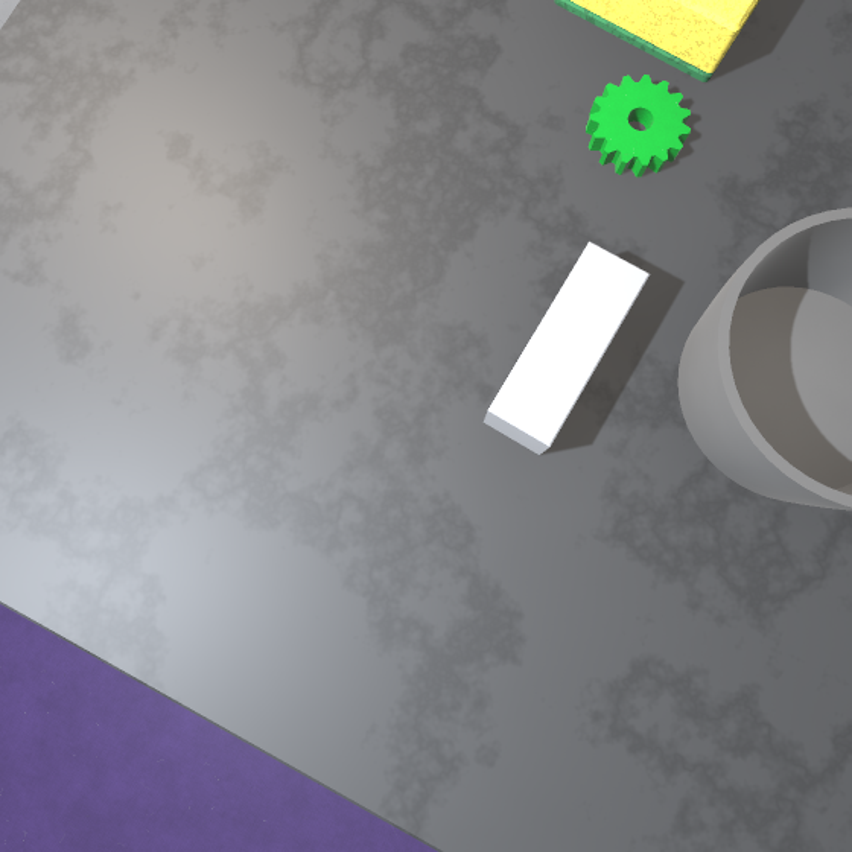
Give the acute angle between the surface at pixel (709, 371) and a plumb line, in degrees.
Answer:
5
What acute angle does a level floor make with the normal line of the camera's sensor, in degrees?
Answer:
80
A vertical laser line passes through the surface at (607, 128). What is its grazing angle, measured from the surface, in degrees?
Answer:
89
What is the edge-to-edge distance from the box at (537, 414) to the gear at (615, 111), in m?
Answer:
0.059
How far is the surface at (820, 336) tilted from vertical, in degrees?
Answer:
90
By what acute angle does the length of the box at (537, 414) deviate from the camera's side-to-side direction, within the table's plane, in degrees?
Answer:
59
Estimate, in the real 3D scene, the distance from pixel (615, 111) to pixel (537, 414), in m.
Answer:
0.175
